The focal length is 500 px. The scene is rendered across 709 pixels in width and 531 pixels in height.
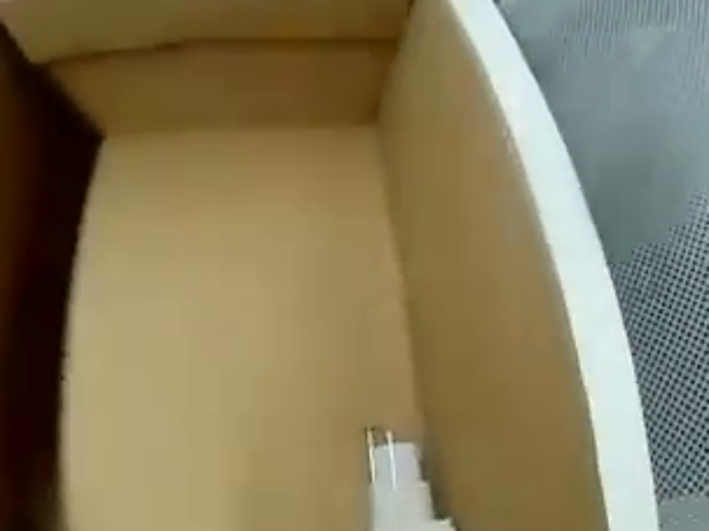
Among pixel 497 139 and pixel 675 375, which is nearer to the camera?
pixel 497 139

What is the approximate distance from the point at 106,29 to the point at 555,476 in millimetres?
194

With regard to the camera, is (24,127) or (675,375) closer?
(24,127)

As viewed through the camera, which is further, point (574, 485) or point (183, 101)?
point (183, 101)

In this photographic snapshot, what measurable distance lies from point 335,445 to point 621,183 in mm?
226

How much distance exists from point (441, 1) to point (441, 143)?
0.161 ft

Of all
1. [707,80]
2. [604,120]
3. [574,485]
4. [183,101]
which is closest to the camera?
[574,485]

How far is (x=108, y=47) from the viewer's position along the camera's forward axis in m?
0.158

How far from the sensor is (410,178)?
0.177 metres

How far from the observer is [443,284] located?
147 mm

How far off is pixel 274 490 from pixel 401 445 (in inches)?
1.75

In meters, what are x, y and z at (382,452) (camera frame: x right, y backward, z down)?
(0.008, -0.131, 0.052)

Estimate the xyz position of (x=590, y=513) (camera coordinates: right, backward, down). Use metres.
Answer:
(0.043, -0.073, 0.042)

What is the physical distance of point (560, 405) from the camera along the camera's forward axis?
8.6cm

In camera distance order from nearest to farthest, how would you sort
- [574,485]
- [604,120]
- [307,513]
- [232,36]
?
[574,485] → [307,513] → [232,36] → [604,120]

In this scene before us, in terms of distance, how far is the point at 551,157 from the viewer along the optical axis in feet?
0.345

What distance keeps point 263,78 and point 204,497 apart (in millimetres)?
158

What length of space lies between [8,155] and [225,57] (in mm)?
88

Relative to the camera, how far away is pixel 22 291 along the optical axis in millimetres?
149

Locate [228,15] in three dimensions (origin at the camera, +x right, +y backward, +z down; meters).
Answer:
(-0.044, -0.160, -0.094)

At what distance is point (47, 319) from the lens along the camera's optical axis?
0.155 metres

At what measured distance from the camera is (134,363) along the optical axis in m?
0.154

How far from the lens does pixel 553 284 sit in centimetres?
9.2
